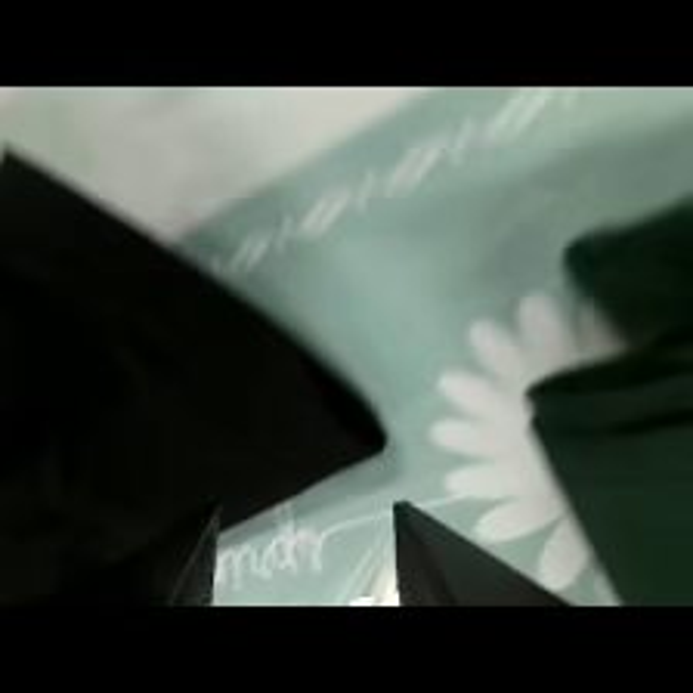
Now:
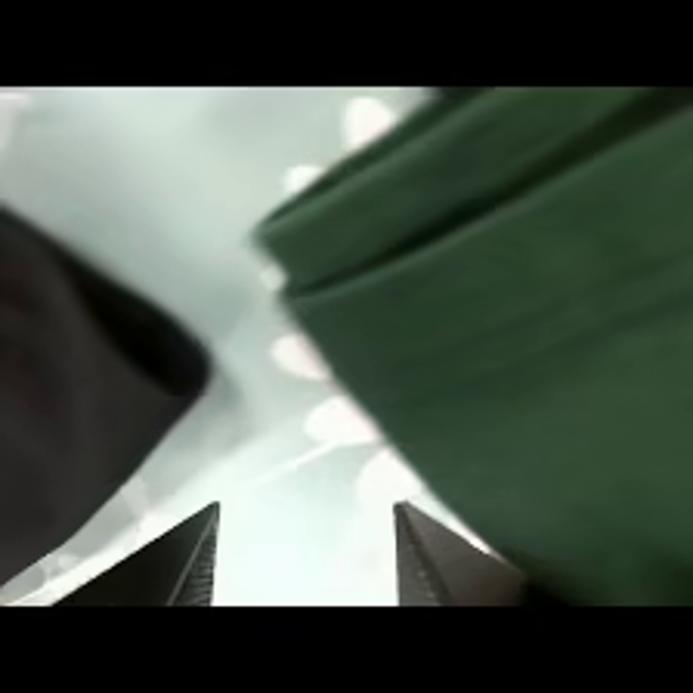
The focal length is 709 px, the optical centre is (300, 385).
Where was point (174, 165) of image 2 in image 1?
[376, 315]
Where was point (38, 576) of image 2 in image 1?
hidden
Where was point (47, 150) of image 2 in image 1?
[282, 285]
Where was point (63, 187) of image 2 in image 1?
[285, 310]
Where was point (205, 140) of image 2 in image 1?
[403, 306]
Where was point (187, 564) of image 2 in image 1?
on the gripper
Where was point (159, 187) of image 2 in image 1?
[359, 325]
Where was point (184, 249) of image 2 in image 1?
[364, 366]
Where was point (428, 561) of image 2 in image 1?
on the gripper
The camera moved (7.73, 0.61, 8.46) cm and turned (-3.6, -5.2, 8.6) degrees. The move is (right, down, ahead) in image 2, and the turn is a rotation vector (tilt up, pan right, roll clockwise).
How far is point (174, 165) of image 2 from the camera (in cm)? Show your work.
Same point in image 1: (376, 315)
Lens distortion: small
Without the rotation = (376, 315) rotated by (3.6, 5.2, -8.6) degrees = (428, 253)
Disparity in x = 428 - 174 = 254 px
Pixels from centre = 428 - 300 = 128 px
Depth = (focal length * move right - pixels from centre * move ahead) / disparity = (709 * 7.73 - 128 * 8.46) / 254 = (5480.57 - 1082.88) / 254 = 4397.69 / 254 = 17.3 cm
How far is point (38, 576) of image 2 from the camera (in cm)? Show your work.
Same point in image 1: hidden, so can't triangulate
Depth: about 30.5 cm
